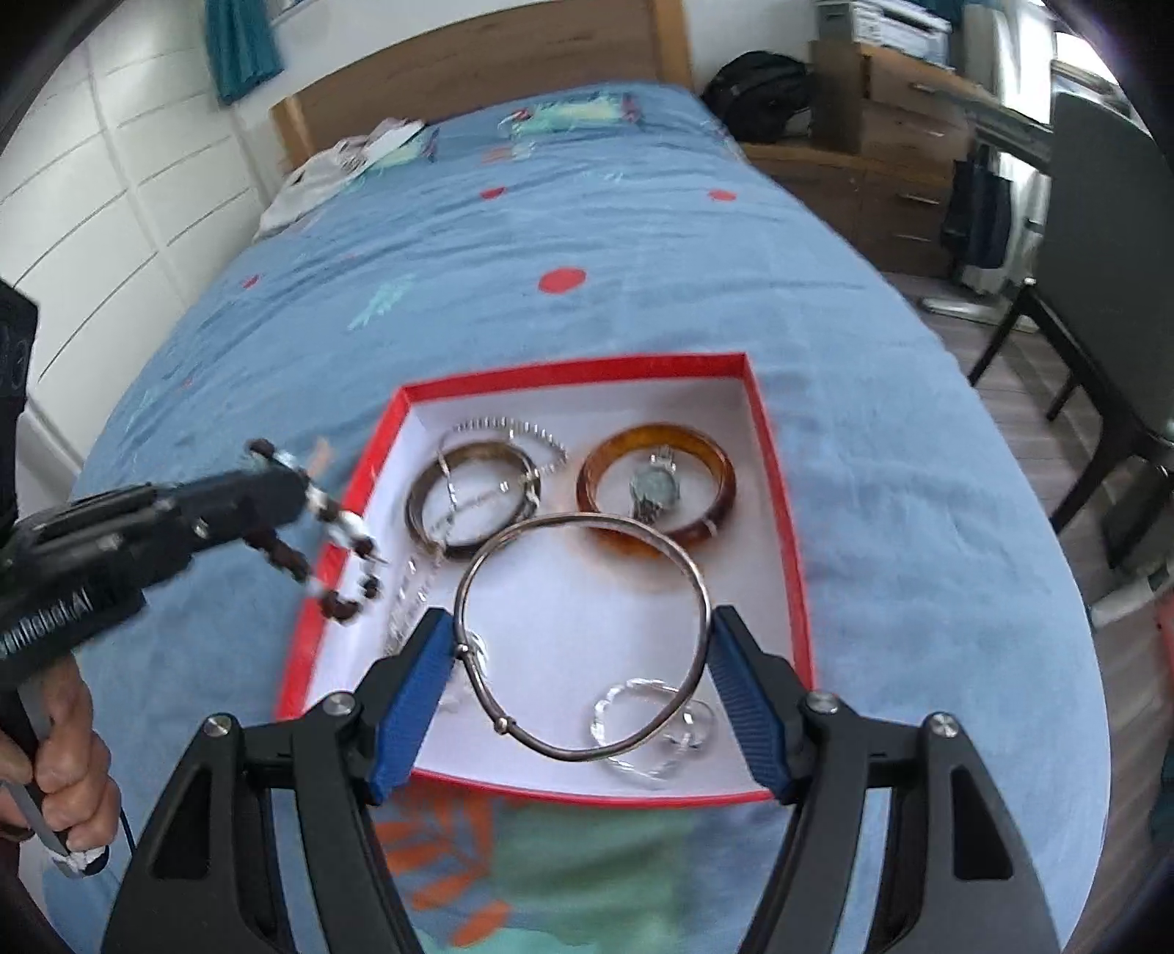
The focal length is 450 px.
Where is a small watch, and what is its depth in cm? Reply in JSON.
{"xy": [654, 485], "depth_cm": 21.5}
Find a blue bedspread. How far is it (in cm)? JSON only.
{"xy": [939, 581], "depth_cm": 16.0}
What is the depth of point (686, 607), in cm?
18.3
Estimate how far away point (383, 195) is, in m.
0.793
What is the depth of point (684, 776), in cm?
14.2
